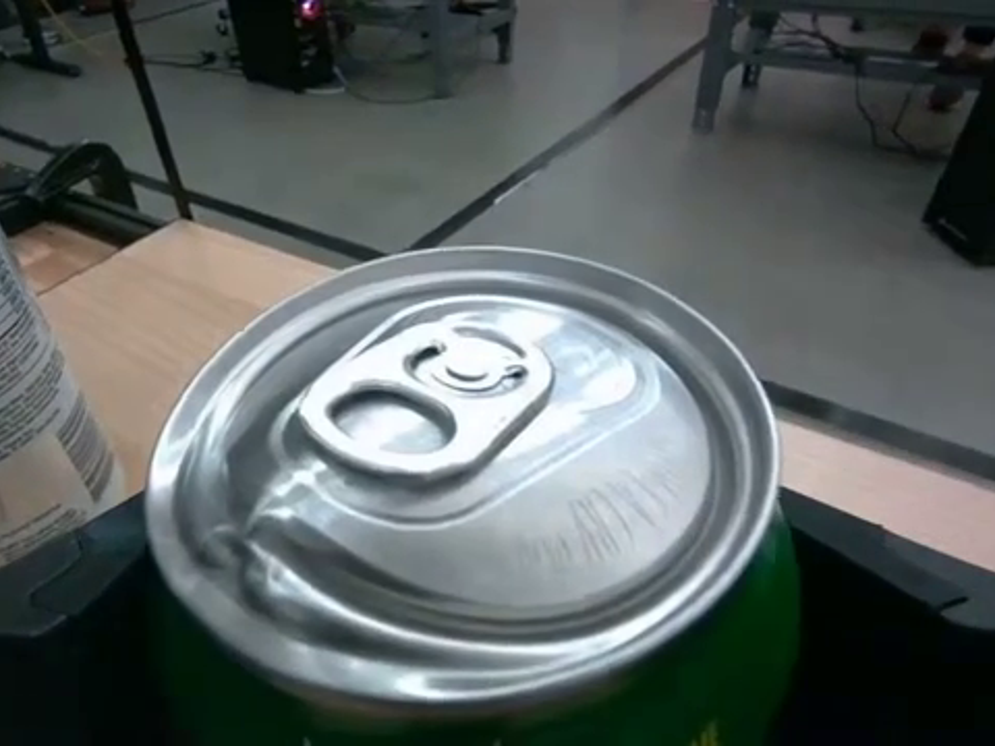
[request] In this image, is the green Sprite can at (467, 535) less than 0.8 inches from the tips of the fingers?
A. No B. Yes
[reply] A
